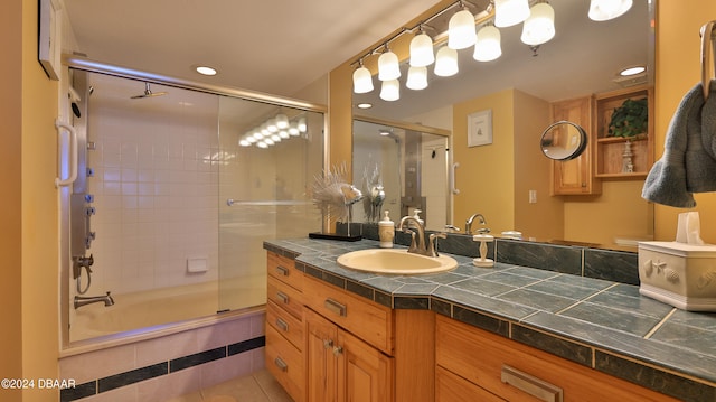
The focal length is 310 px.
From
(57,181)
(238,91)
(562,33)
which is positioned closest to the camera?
(562,33)

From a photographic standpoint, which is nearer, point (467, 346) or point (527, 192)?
point (467, 346)

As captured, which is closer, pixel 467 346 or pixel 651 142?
pixel 467 346

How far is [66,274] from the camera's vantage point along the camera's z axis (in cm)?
158

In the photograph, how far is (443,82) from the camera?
1.60 metres

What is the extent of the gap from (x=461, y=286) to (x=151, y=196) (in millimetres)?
2768

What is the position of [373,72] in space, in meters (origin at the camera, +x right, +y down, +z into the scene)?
(0.10, -0.84, 2.02)

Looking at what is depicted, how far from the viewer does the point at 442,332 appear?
822mm

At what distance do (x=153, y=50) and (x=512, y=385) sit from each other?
2636 mm

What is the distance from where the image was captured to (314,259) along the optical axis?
1359mm

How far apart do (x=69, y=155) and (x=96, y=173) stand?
129cm

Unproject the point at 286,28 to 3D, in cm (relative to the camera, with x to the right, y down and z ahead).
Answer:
(-42, -101, 182)

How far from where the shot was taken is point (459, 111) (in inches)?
60.1

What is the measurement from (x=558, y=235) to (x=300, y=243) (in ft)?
4.20

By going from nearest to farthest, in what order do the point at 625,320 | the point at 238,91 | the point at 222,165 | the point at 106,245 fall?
1. the point at 625,320
2. the point at 238,91
3. the point at 106,245
4. the point at 222,165

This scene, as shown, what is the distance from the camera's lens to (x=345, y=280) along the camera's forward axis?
105 cm

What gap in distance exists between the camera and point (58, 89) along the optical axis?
1464 mm

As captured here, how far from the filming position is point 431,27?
1.62m

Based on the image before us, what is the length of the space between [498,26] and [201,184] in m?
2.68

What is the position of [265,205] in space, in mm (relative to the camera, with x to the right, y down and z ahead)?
(-857, 42, 2877)

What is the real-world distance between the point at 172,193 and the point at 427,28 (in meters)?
2.48

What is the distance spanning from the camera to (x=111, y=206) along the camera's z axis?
99.9 inches
